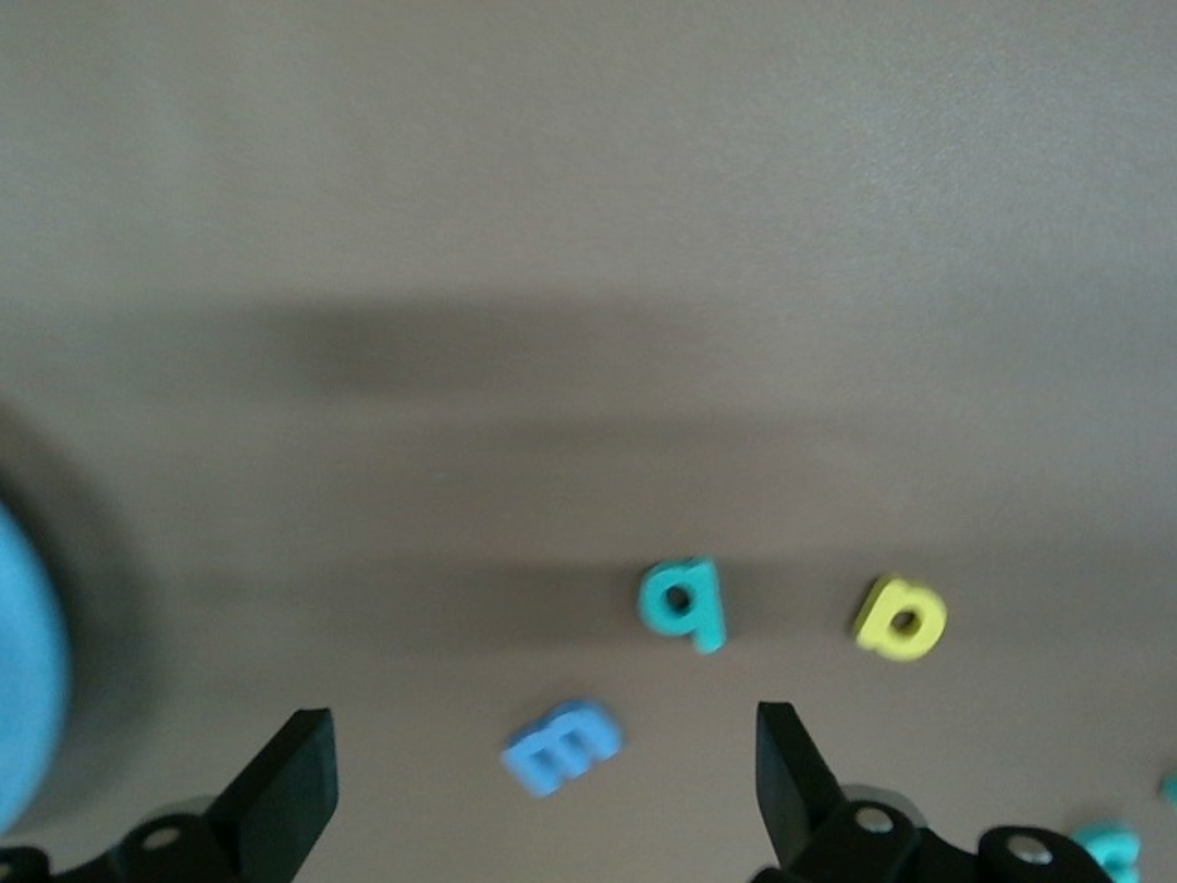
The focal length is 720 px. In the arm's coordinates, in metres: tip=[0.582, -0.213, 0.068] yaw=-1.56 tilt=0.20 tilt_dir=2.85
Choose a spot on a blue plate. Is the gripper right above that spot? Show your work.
Blue plate: at (34, 642)
Going straight down, the gripper lands at: (577, 569)
Error right in the image ≈ -0.180 m
Error up in the image ≈ -0.018 m
Image right, in the arm's axes = (cos(yaw), sin(yaw)) = (cos(-1.56), sin(-1.56)) = (0.011, -1.000)
Image up, in the arm's axes = (-sin(yaw), cos(yaw)) = (1.000, 0.011)
Move = error right × image right + error up × image up = -0.180 × (0.011, -1.000) + (-0.018) × (1.000, 0.011) = (-0.020, 0.180) m
Goal = tip + move = (0.582, -0.213) + (-0.020, 0.180) = (0.562, -0.033) m
Length of the move = √((-0.020)² + 0.180²) = 0.181 m
Lined up (within 0.02 m)? 0.181 ≥ 0.02, so no
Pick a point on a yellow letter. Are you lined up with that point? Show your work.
Yellow letter: at (892, 602)
Going straight down, the gripper lands at: (577, 569)
Error right in the image ≈ 0.103 m
Error up in the image ≈ -0.008 m
Image right, in the arm's axes = (cos(yaw), sin(yaw)) = (cos(-1.56), sin(-1.56)) = (0.011, -1.000)
Image up, in the arm's axes = (-sin(yaw), cos(yaw)) = (1.000, 0.011)
Move = error right × image right + error up × image up = 0.103 × (0.011, -1.000) + (-0.008) × (1.000, 0.011) = (-0.007, -0.103) m
Goal = tip + move = (0.582, -0.213) + (-0.007, -0.103) = (0.575, -0.316) m
Length of the move = √((-0.007)² + (-0.103)²) = 0.103 m
Lined up (within 0.02 m)? 0.103 ≥ 0.02, so no
